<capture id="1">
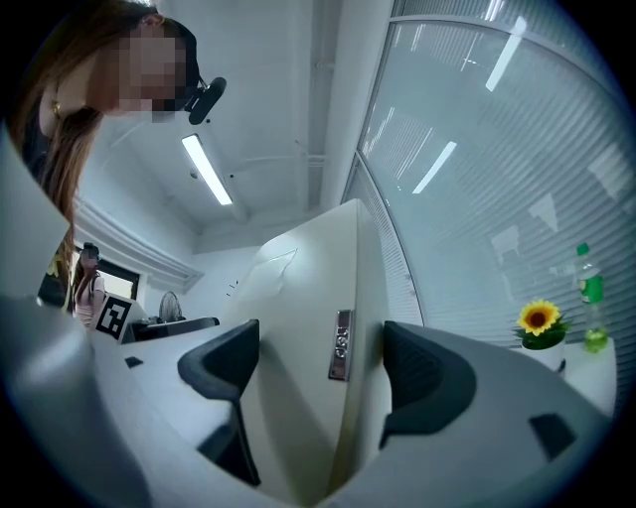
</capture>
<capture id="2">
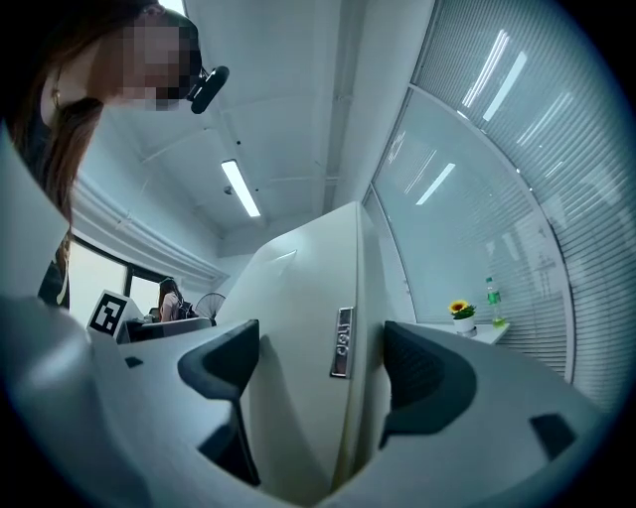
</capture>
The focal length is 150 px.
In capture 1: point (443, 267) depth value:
1.8 ft
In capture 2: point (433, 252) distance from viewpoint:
2.9 ft
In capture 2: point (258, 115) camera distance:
4.8 ft
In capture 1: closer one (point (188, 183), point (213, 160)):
Point (213, 160)
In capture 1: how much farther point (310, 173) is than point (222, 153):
2.5 ft
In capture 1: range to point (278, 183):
8.9 ft
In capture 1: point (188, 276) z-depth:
8.2 ft
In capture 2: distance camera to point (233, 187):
6.0 ft
